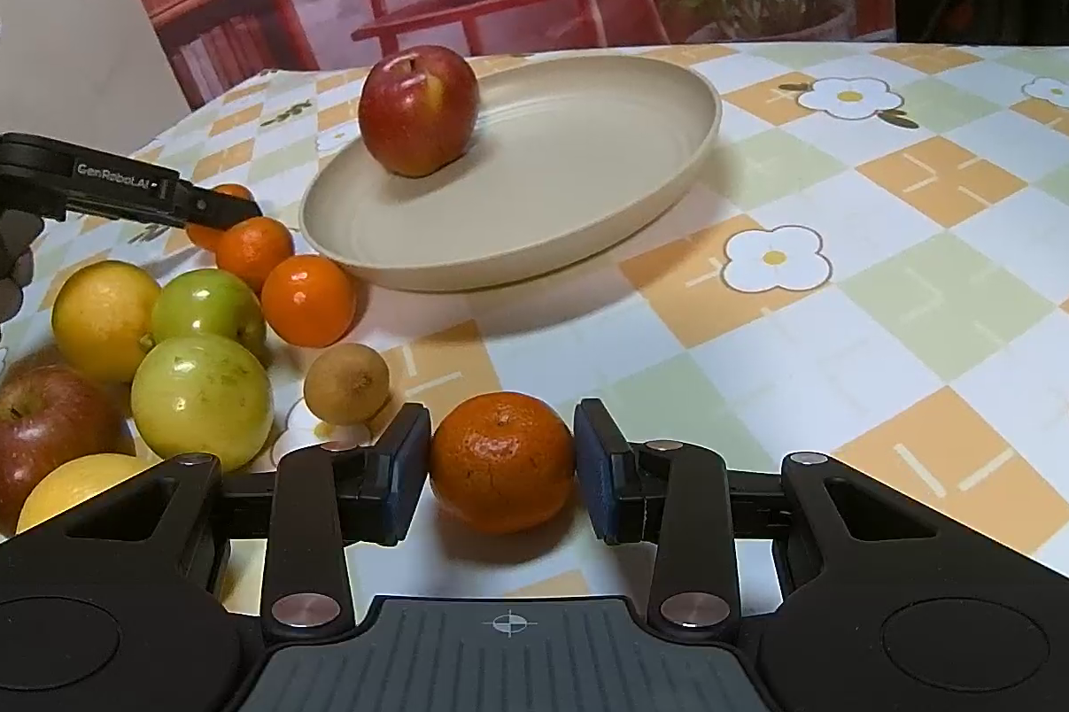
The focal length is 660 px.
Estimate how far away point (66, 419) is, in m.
0.176
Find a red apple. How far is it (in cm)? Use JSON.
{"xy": [43, 431], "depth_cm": 16.8}
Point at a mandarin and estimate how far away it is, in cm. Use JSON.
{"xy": [502, 460], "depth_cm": 12.8}
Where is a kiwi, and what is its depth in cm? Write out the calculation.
Position in the image: (347, 383)
Opposite edges: (304, 384), (390, 384)
Apparent size = 390 - 304 = 86 px
Real size ~ 2.8 cm
Depth = focal length * real size / apparent size = 660 * 2.8 / 86 = 21.5 cm
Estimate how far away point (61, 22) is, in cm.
105.4
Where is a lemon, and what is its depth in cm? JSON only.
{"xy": [104, 309], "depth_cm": 23.8}
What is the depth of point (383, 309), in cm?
26.0
